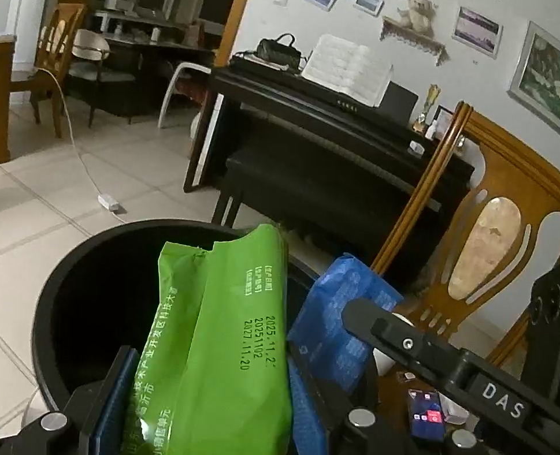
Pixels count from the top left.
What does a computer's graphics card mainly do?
It mainly renders the images and video shown on the screen.
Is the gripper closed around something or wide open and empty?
Closed around something
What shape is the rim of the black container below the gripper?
Its rim is round.
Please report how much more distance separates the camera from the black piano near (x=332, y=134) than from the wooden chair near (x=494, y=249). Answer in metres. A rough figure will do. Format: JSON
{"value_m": 0.9}
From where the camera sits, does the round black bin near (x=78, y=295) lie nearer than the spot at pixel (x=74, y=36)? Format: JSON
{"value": true}
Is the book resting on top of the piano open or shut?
The book on the piano is lying open.
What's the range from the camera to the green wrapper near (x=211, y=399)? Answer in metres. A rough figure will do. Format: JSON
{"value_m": 0.1}
